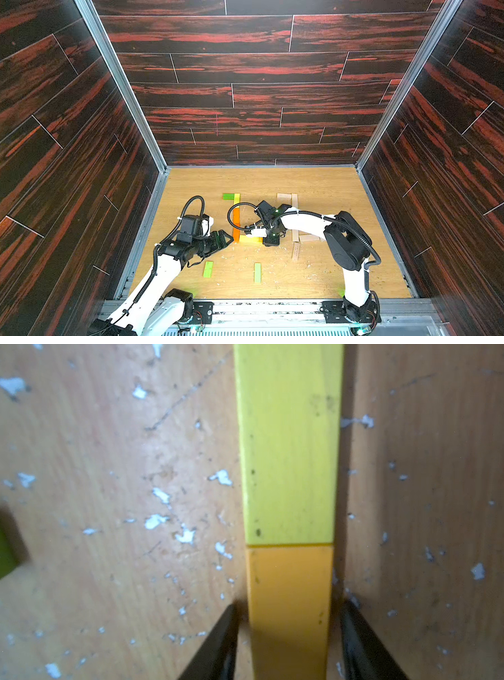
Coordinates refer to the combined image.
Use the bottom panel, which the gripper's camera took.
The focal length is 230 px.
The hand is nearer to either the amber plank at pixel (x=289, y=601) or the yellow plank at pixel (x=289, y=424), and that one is the amber plank.
